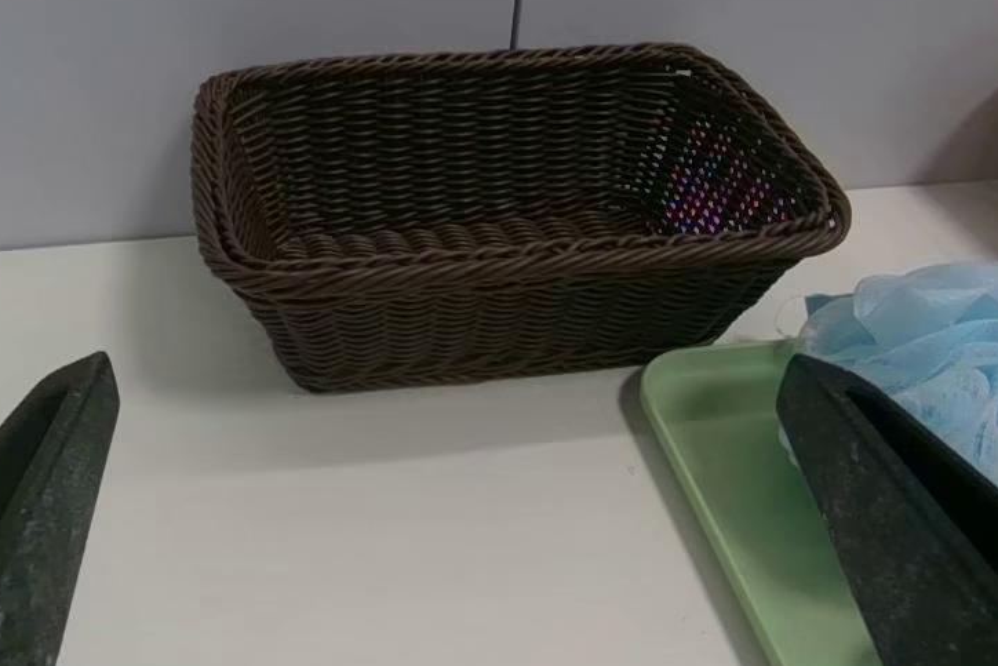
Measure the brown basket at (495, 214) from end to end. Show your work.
True size ≈ 29.1 cm
Endpoints: (197, 234), (839, 190)
Size in the image = √((839 - 197)² + (234 - 190)²) = 644 px
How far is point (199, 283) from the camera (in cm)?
53.0
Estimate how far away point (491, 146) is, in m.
0.533
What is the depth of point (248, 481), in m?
0.416
